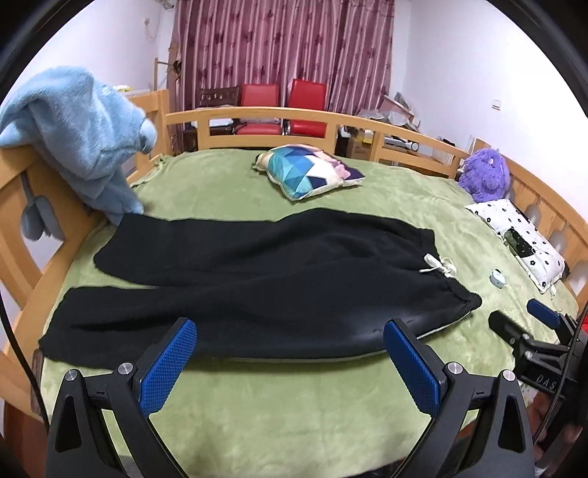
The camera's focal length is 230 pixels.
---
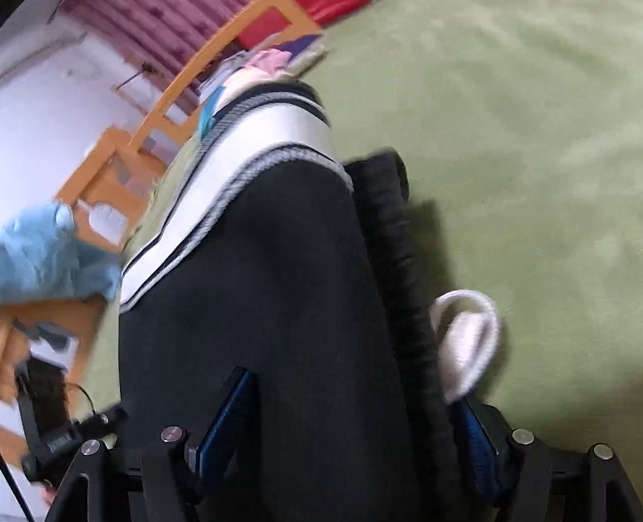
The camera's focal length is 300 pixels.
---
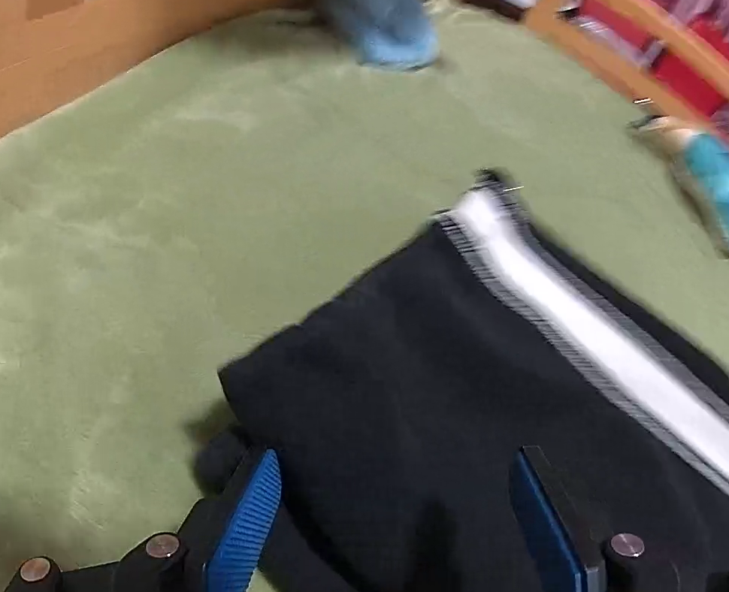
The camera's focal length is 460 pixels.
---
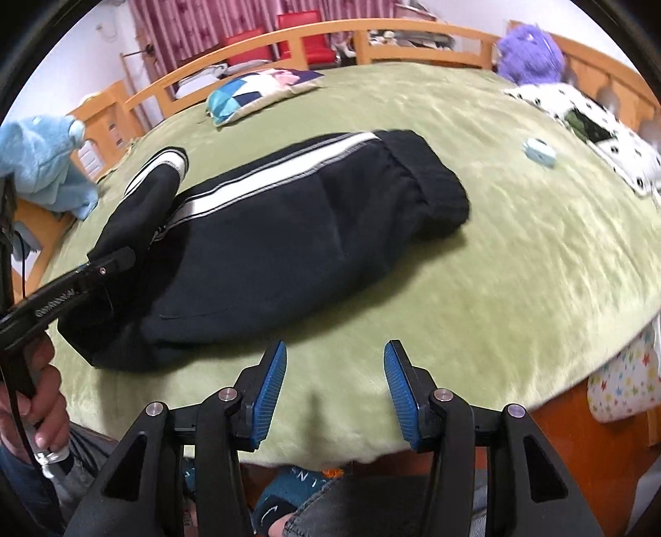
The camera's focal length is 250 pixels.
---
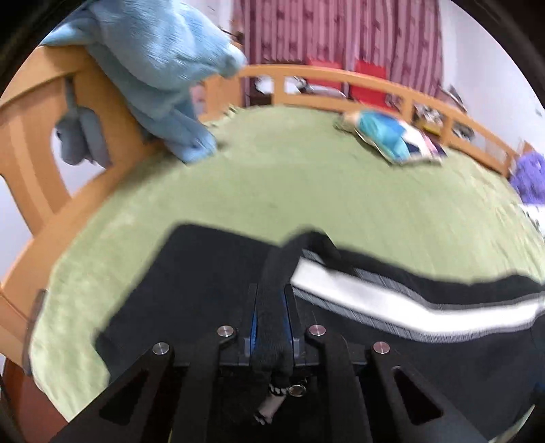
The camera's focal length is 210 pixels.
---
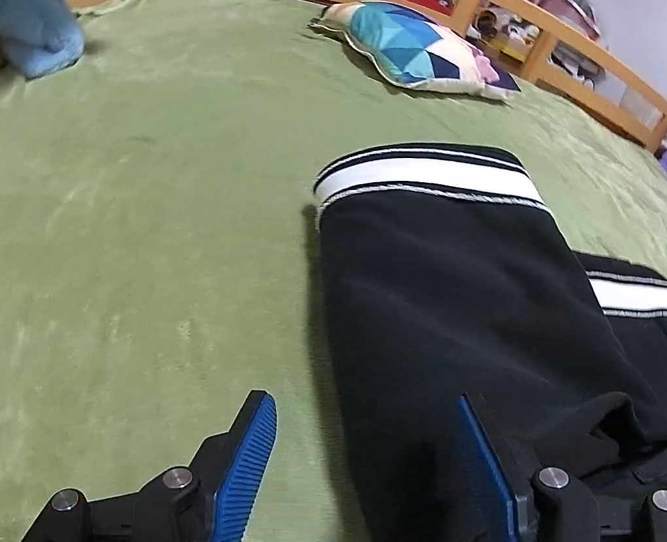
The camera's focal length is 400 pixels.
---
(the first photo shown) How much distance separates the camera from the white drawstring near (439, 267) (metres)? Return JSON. {"result_m": 0.486}
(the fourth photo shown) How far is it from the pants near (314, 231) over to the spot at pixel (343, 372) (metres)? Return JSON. {"result_m": 0.121}
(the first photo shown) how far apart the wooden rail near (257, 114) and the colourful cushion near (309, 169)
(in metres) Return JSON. {"result_m": 0.493}
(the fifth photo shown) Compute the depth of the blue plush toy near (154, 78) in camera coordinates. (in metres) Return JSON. {"result_m": 0.242}
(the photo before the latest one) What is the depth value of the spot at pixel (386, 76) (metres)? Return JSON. {"result_m": 1.369}
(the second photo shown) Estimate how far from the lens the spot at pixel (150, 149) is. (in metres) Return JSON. {"result_m": 1.159}
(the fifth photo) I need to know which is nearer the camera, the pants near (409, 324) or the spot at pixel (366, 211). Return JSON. {"result": "pants near (409, 324)"}
